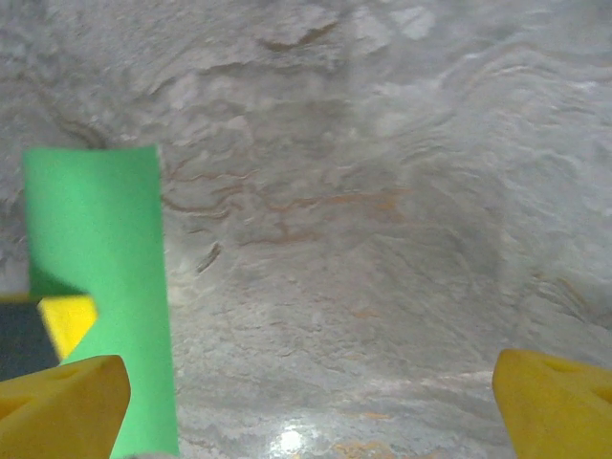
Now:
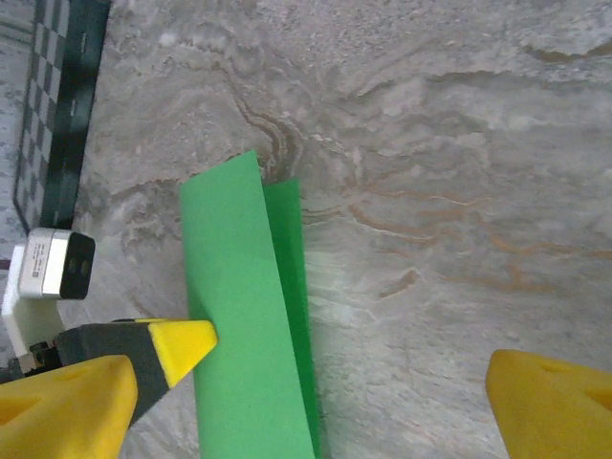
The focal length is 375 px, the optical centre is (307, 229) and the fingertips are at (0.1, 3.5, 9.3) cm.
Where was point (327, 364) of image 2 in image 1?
[172, 344]
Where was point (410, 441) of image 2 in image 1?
[243, 390]
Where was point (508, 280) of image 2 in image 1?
[281, 235]
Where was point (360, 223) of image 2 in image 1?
[172, 210]
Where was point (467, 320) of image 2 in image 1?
[261, 275]
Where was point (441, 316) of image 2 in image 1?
[243, 277]
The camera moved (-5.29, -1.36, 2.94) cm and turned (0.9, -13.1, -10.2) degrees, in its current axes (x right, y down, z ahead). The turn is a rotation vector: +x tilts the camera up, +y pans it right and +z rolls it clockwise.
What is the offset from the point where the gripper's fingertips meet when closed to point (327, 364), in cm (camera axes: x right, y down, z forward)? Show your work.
Same point in image 1: (172, 344)
Lens distortion: small
Without the rotation = (172, 344) rotated by (-0.9, 13.1, 10.2) degrees = (245, 327)
Parallax in x = 245 - 327 = -82 px
Pixels from centre = 245 - 307 = -62 px
Depth = (focal length · move right - pixels from centre · move ahead) / parallax = (375 · (-5.29) - (-62) · 2.94) / (-82) = (-1983.75 - (-182.28)) / (-82) = -1801.47 / (-82) = 22.0 cm
Right of the camera = (x - centre x) · depth / focal length = (327 - 307) · 22.0 / 375 = 1.2 cm
Down from the camera = (y - centre y) · depth / focal length = (364 - 229) · 22.0 / 375 = 7.9 cm
From the fingertips = (right, down, depth) - fingertips = (1.2, 7.9, 22.0) - (0.1, 3.5, 9.3) = (1.1, 4.4, 12.7) cm
Between the fingers? no
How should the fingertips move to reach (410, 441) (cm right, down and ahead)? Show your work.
Same point in image 1: (243, 390)
Lens distortion: small
Without the rotation = (243, 390) rotated by (-0.9, 13.1, 10.2) degrees = (301, 387)
Parallax in x = 301 - 410 = -109 px
Pixels from centre = 301 - 307 = -6 px
Depth = (focal length · move right - pixels from centre · move ahead) / parallax = (375 · (-5.29) - (-6) · 2.94) / (-109) = (-1983.75 - (-17.64)) / (-109) = -1966.11 / (-109) = 18.0 cm
Right of the camera = (x - centre x) · depth / focal length = (410 - 307) · 18.0 / 375 = 4.9 cm
Down from the camera = (y - centre y) · depth / focal length = (441 - 229) · 18.0 / 375 = 10.2 cm
From the fingertips = (right, down, depth) - fingertips = (4.9, 10.2, 18.0) - (0.1, 3.5, 9.3) = (4.8, 6.7, 8.7) cm
Between the fingers? no
